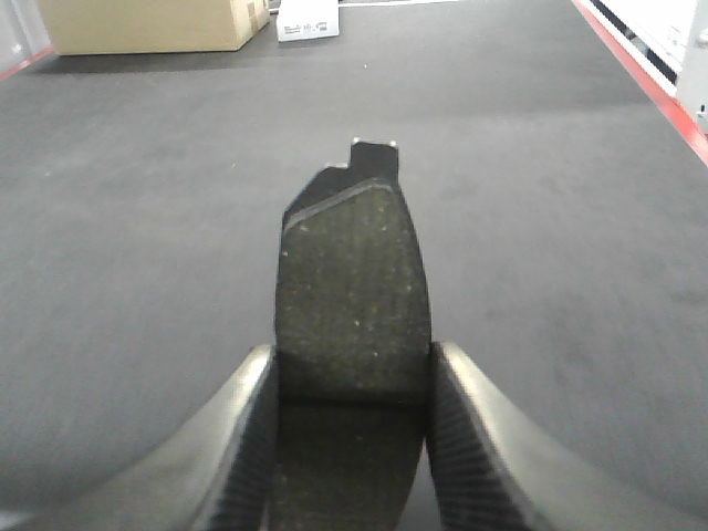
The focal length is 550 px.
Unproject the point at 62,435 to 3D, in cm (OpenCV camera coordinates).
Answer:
(-22.8, 14.7, 43.2)

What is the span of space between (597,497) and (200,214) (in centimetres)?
64.1

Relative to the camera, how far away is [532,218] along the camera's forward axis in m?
0.599

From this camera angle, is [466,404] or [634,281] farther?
[634,281]

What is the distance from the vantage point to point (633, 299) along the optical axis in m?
0.486

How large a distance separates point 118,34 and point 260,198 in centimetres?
78.6

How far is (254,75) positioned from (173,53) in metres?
0.287

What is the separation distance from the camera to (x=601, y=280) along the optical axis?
50.8 centimetres

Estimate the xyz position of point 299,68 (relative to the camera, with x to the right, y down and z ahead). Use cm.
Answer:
(-10.6, -35.4, 108.0)

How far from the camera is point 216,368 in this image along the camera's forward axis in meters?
0.467

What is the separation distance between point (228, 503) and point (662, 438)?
1.293 feet

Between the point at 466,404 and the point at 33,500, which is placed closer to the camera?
the point at 466,404

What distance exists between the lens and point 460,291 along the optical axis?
514 millimetres

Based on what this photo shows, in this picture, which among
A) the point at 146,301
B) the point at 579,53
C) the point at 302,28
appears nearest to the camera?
the point at 146,301

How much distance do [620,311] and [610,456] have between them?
0.474 ft

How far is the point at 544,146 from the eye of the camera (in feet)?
2.393

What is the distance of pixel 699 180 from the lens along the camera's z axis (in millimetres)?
628

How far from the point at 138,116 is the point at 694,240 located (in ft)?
2.758

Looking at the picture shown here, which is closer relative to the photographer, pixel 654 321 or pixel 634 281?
pixel 654 321

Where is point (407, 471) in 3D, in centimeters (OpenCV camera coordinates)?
(1.2, 5.1, 12.4)

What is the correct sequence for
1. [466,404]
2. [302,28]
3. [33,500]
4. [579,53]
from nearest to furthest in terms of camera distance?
[466,404] < [33,500] < [579,53] < [302,28]

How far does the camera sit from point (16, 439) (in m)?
0.435

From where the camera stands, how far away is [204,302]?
0.537 meters
